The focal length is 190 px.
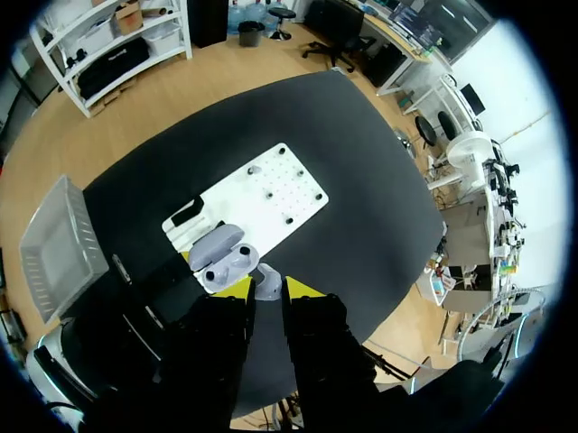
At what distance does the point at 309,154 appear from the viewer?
1.322 feet

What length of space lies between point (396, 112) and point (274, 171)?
215.8cm

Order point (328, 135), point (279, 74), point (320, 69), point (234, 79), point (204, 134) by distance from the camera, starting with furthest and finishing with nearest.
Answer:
1. point (320, 69)
2. point (279, 74)
3. point (234, 79)
4. point (328, 135)
5. point (204, 134)

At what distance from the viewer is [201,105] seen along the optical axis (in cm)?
120.2

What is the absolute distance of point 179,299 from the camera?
0.960 ft

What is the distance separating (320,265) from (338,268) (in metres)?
0.042

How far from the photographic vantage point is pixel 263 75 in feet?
4.472

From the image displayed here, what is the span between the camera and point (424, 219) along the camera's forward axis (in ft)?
1.475

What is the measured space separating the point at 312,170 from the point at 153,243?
35.4 centimetres

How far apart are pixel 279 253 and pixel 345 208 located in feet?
0.563

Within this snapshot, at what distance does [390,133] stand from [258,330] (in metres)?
0.633

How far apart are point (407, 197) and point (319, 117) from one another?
328mm

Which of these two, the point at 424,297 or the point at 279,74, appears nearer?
the point at 424,297

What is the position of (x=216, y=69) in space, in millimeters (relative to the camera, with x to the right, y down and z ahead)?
(-534, -1261, 1293)

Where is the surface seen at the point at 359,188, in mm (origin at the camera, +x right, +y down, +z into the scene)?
(194, -50, 414)

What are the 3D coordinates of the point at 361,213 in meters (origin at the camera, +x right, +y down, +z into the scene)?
(0.192, 0.006, 0.402)

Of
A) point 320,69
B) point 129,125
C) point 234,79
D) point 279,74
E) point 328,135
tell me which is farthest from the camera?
point 320,69

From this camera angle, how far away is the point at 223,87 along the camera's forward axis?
1.265 metres

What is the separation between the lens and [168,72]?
3.943ft

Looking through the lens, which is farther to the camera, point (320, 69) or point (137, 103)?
point (320, 69)

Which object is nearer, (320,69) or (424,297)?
(424,297)

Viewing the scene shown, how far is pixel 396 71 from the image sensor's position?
4.034ft

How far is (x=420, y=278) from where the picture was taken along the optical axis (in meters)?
1.097
